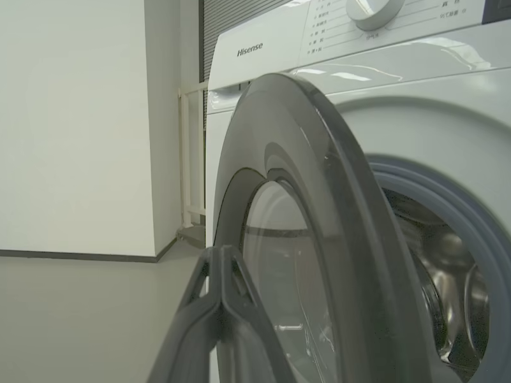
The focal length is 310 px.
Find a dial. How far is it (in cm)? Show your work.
Position in the image: (377, 1)
Edges: (346, 3), (403, 3)
Size in the image = 403 - 346 = 57 px
Actual size ~ 5.2 cm
Depth = focal length * actual size / size in the image = 310 * 5.2 / 57 = 28.3 cm
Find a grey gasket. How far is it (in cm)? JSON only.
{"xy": [494, 231], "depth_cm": 25.7}
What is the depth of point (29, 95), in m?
1.532
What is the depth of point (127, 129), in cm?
156.8
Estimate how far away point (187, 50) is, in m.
1.892
